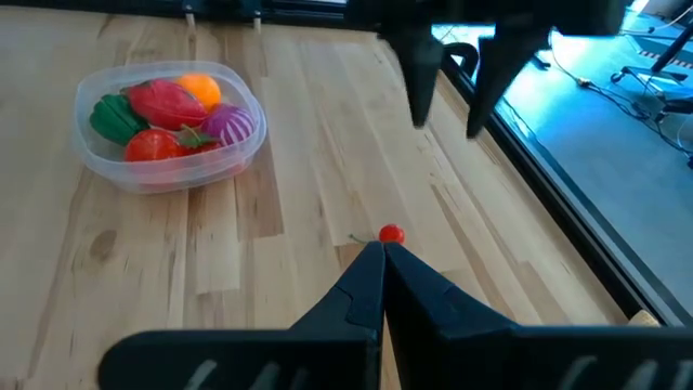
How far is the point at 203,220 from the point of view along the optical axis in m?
0.335

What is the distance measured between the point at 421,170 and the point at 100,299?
0.352 metres

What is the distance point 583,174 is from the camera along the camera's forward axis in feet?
7.251

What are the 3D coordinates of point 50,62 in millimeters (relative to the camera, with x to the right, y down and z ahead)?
(-392, -174, 451)

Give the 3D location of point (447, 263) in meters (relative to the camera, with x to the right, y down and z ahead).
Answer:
(0.096, 0.067, 0.357)

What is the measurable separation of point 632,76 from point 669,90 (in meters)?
0.378

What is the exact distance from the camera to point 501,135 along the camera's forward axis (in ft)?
1.704

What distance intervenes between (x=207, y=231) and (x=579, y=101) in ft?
11.095

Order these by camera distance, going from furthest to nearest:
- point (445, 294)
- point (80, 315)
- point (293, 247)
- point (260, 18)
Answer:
1. point (260, 18)
2. point (293, 247)
3. point (80, 315)
4. point (445, 294)

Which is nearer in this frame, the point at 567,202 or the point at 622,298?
the point at 622,298

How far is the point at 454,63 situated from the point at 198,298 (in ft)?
1.901

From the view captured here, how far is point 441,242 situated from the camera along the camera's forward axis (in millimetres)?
375

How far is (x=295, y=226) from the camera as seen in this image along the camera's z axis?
1.152 ft

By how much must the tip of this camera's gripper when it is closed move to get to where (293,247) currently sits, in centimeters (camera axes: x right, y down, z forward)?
(-6.7, 2.9, 22.6)

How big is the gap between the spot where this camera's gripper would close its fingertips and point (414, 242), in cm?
26.5

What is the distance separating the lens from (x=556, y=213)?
1.427 ft

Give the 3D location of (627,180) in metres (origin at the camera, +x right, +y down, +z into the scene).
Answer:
(1.776, -0.110, 2.262)

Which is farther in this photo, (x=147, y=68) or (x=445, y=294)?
(x=147, y=68)

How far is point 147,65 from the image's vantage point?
15.17 inches

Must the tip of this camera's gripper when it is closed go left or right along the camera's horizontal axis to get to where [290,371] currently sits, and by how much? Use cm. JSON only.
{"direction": "left", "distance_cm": 1.7}

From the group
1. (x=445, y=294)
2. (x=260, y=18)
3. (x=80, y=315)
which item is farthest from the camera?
(x=260, y=18)

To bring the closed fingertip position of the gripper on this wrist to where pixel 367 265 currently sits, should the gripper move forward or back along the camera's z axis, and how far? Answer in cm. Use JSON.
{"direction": "back", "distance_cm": 2.2}

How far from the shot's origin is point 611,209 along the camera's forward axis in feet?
6.686

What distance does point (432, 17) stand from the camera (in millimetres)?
296

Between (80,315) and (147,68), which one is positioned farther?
(147,68)

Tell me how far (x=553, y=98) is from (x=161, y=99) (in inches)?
125.11

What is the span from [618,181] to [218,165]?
2.639m
